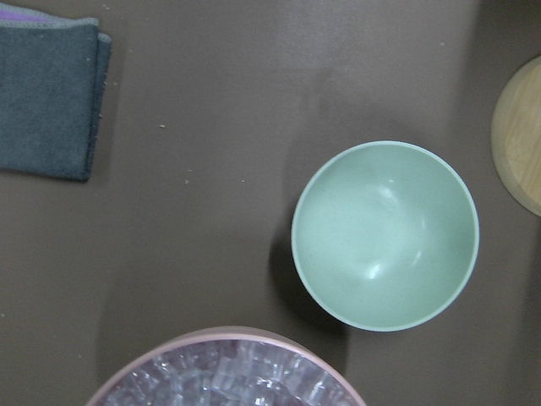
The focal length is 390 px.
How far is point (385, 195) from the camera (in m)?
0.318
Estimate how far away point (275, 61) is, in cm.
32.7
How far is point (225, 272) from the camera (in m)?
0.325
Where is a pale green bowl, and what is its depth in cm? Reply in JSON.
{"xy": [385, 228], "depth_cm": 32.3}
